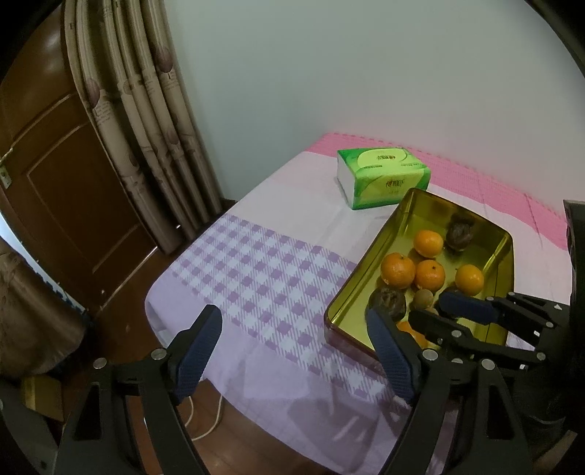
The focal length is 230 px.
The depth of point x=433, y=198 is 27 cm.
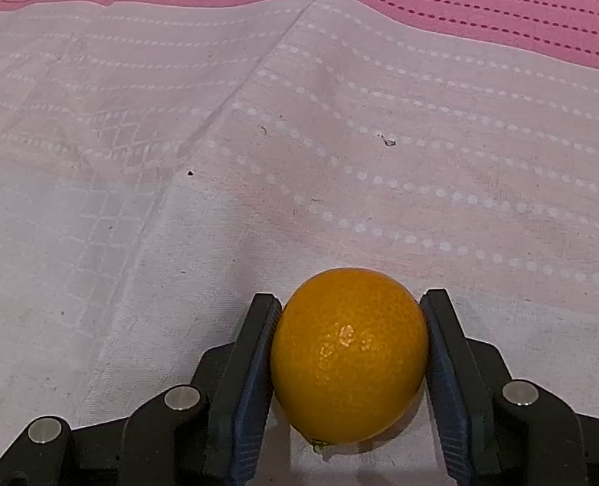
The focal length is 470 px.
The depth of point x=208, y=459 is 7 cm.
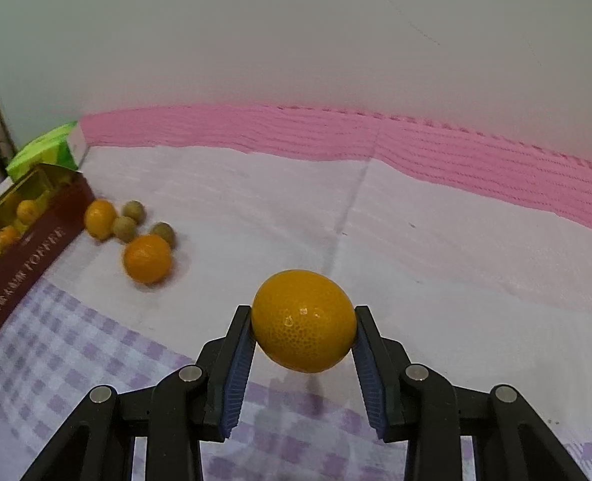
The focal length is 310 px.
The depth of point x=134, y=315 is 21 cm.
